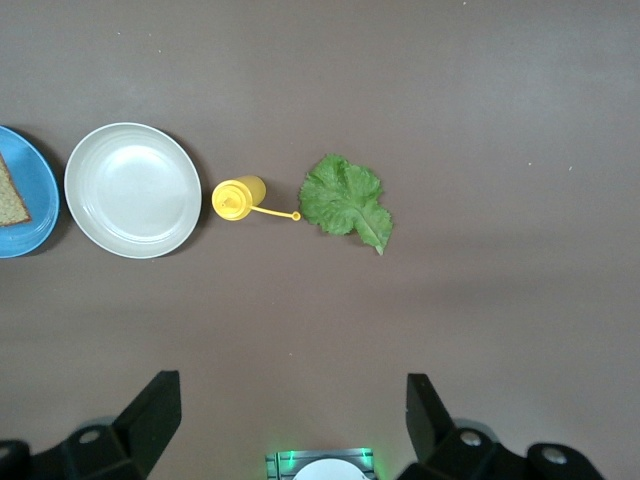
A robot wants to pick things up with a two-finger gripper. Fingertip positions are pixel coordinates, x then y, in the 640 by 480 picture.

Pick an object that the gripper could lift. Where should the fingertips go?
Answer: [[219, 174], [252, 221]]

